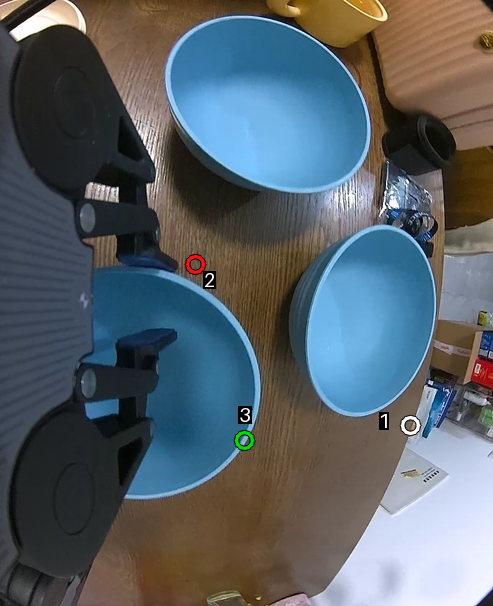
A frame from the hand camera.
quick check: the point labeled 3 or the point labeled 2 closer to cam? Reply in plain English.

The point labeled 3, it seems.

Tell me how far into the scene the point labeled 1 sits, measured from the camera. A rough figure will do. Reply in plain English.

Depth: 35 cm.

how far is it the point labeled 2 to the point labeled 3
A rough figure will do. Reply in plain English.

My estimate is 13 cm.

